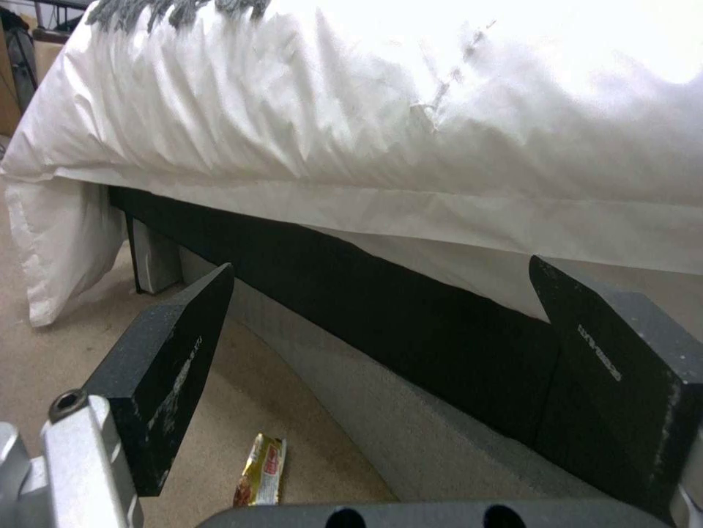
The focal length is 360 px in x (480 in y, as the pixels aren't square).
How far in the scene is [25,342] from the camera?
76.7 cm

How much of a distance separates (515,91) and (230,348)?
2.355ft

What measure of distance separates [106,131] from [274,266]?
1.350ft

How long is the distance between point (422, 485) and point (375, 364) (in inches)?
5.89

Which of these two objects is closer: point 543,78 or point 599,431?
point 543,78

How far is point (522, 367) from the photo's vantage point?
1.268ft

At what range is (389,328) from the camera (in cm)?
48.2

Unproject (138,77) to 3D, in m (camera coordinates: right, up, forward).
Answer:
(-0.358, 0.234, 0.584)

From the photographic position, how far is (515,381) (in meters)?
0.395

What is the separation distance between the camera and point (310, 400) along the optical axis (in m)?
0.718

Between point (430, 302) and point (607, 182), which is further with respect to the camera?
point (430, 302)

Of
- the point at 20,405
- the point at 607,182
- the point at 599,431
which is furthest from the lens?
the point at 20,405

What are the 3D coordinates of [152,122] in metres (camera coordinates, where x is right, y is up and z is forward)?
(-0.331, 0.176, 0.579)

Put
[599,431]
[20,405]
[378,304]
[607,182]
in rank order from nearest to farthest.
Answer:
[607,182] → [599,431] → [378,304] → [20,405]

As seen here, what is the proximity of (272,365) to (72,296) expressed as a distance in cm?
49.3

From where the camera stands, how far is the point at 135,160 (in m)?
0.653

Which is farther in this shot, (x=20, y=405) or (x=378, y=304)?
(x=20, y=405)

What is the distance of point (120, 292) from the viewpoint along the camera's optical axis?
945mm

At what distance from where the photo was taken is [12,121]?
2001 mm

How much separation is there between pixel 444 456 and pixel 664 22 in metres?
0.404

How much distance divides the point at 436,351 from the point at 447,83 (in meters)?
0.246

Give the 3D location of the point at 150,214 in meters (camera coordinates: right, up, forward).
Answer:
(-0.458, 0.085, 0.794)

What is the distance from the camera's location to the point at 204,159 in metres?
0.522
